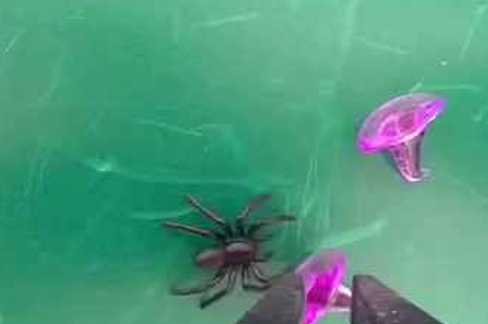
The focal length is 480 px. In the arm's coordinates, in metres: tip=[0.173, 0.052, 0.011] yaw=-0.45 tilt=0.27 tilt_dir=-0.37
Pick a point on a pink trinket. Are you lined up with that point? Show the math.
Pink trinket: pixel (323, 274)
Spot straight below the gripper: (312, 266)
Gap right in the image: about 0.002 m
Gap up in the image: about -0.002 m
Image right, in the arm's axes = (cos(yaw), sin(yaw)) = (cos(-0.45), sin(-0.45)) = (0.900, -0.435)
Image up, in the arm's axes = (-sin(yaw), cos(yaw)) = (0.435, 0.900)
Move = gap right * image right + gap up * image up = 0.002 * (0.900, -0.435) + (-0.002) * (0.435, 0.900) = (0.001, -0.003) m
New position = tip + move = (0.173, 0.052) + (0.001, -0.003) = (0.174, 0.049) m
Distance to move = sqrt(0.001^2 + (-0.003)^2) = 0.003 m
Lined up (within 0.02 m)? 0.003 < 0.02, so yes
